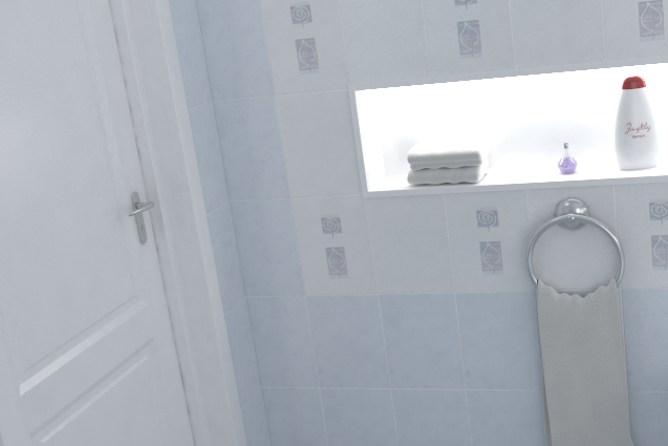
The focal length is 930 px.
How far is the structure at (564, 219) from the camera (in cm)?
275.3
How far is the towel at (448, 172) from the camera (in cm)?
291.4
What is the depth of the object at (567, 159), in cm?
280.4
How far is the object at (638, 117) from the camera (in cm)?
273.2
